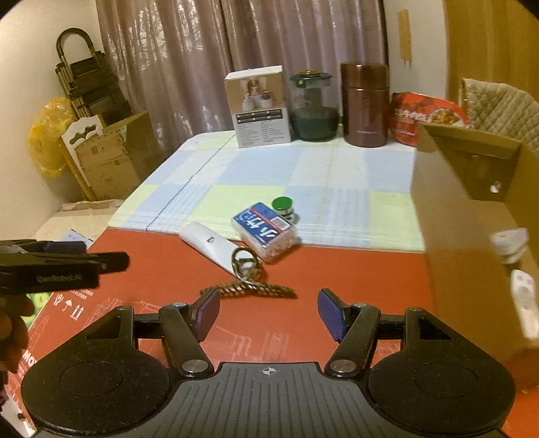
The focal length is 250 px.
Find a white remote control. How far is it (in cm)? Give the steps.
Pixel: (208, 242)
Opposite edges: (204, 255), (219, 234)
Size in pixels = sqrt((219 - 204)^2 + (255 - 234)^2) = 26 px
Physical size ≈ 3.7 cm
Depth = focal length * physical size / size in pixels = 250 * 3.7 / 26 = 35.6 cm
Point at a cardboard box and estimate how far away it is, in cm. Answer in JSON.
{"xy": [117, 160], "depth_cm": 102.9}
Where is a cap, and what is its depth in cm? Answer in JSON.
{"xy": [369, 76], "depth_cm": 42.2}
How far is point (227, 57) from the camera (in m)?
1.208
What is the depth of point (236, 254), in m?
0.298
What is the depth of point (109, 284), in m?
0.330
